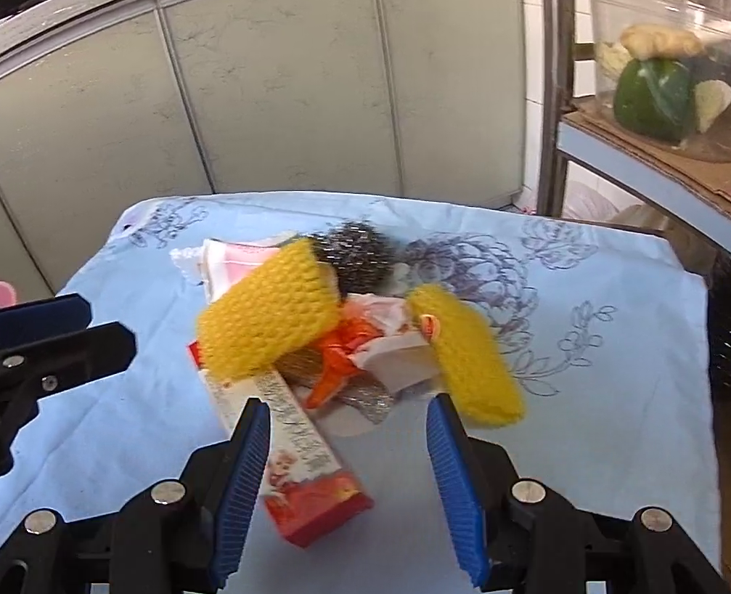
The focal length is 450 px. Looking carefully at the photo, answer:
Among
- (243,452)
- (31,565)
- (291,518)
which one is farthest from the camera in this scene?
(291,518)

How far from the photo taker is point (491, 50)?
2.914ft

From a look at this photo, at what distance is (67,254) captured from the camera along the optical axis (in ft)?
2.417

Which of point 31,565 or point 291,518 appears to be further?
point 291,518

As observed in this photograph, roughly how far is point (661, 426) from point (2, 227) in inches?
38.49

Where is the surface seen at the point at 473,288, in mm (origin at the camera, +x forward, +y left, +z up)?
(304, -75, 6)

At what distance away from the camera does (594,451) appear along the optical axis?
20.2 cm

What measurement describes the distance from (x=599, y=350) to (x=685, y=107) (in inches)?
11.38

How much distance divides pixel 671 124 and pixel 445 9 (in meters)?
0.630

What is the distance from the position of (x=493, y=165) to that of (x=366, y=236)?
3.057 ft

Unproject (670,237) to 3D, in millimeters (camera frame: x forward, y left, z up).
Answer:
(500, -414, 79)

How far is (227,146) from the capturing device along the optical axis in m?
0.777

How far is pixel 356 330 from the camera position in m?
0.226

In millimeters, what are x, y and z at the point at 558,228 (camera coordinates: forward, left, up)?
(319, -149, 52)

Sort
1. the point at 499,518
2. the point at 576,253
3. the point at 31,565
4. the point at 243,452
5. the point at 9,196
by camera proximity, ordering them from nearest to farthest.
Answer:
the point at 31,565
the point at 499,518
the point at 243,452
the point at 576,253
the point at 9,196

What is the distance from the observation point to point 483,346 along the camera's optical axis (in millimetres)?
226

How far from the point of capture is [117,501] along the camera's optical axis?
209mm

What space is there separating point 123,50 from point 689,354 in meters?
0.835

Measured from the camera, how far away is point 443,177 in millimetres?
1044

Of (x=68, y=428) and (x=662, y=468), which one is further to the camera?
(x=68, y=428)

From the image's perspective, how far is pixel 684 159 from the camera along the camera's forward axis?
34.0 cm

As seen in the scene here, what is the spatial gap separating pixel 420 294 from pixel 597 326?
122mm

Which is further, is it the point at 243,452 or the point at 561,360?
the point at 561,360
